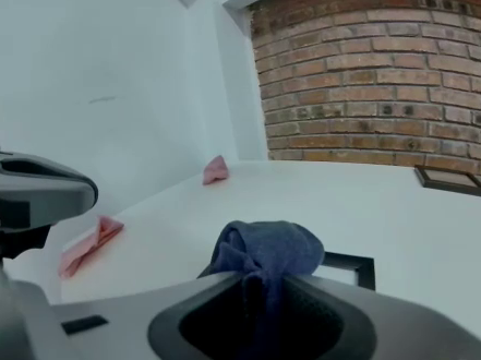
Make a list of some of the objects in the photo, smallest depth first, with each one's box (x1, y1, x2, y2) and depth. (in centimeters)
- black picture frame: [321, 251, 375, 291], 12.0 cm
- pink cloth: [203, 155, 229, 185], 45.4 cm

